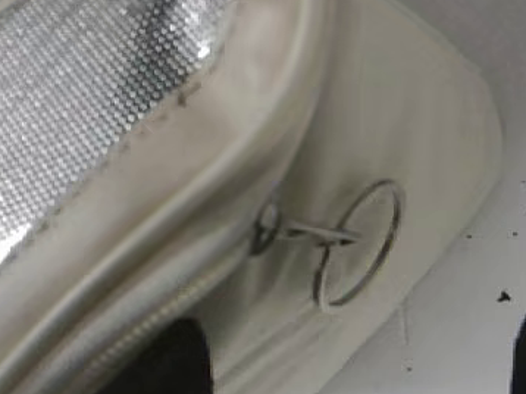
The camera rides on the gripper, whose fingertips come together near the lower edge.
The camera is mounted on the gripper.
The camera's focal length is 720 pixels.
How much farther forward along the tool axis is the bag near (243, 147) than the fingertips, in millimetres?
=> 6 mm
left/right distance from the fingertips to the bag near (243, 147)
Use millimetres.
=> 18 mm left
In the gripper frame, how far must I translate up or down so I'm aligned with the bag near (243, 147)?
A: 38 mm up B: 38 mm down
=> A
